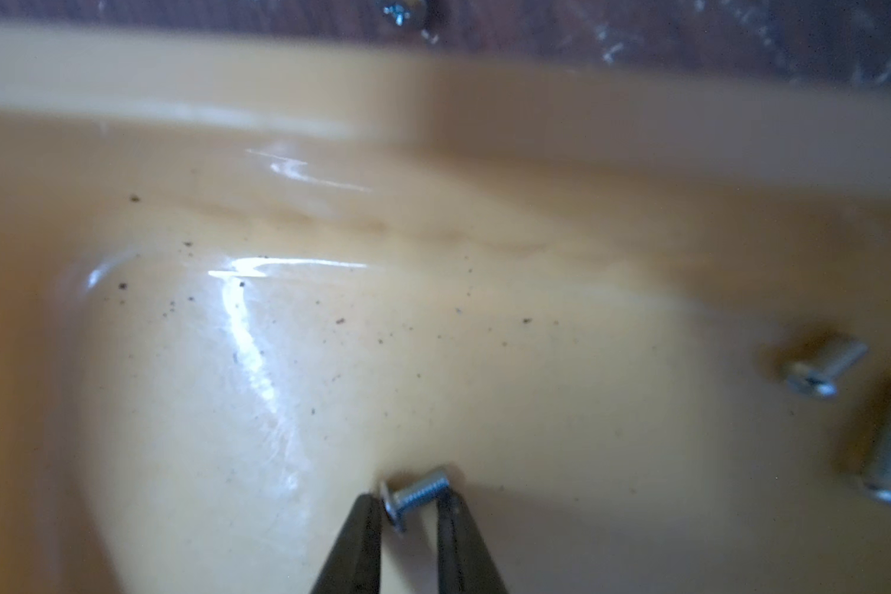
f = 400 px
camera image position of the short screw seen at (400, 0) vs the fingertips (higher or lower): higher
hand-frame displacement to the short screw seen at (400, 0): left 0.1 cm, up 10.2 cm, forward 3.7 cm
